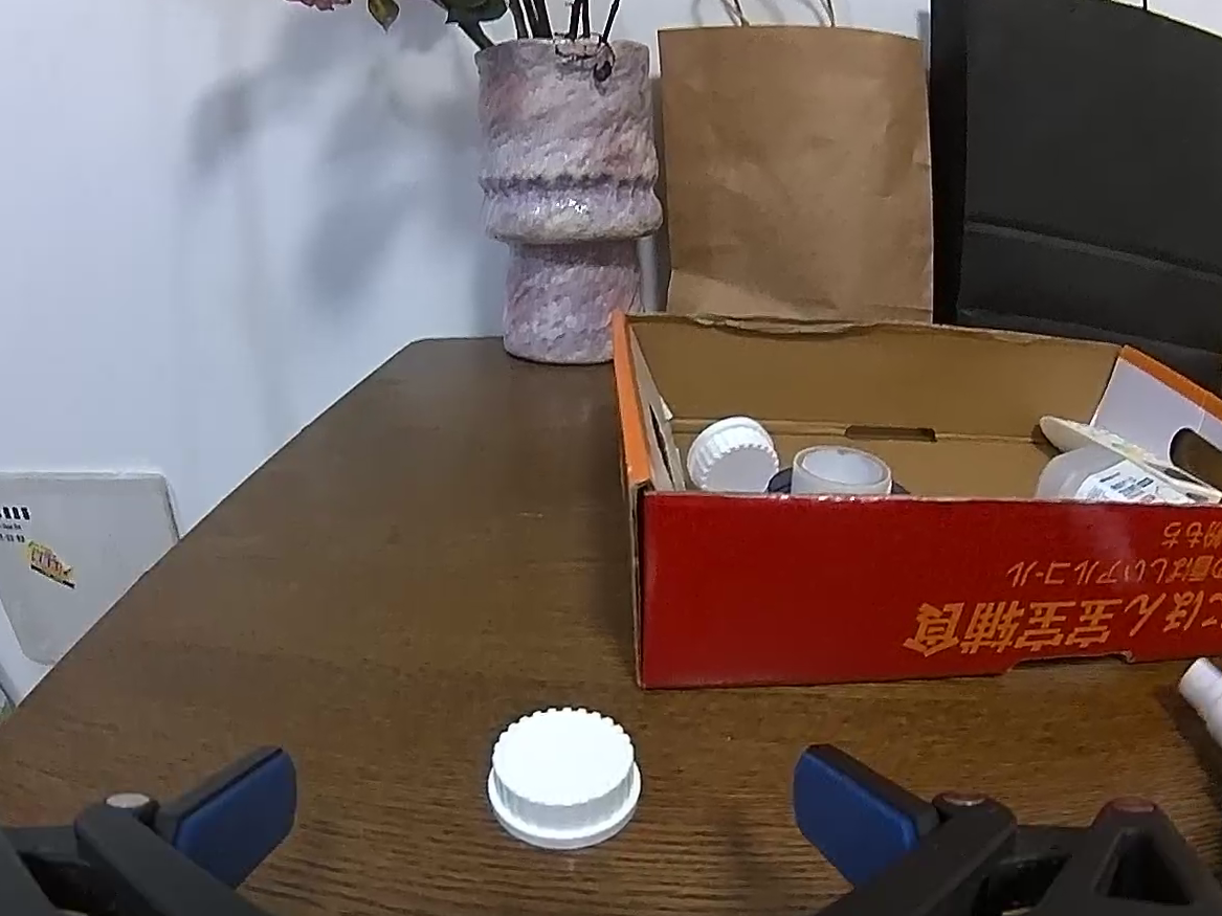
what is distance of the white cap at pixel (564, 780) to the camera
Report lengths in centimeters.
20 cm
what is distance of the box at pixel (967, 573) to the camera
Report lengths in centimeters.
22 cm
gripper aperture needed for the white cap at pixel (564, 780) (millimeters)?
40 mm
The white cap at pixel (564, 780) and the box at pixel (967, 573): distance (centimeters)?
14 cm
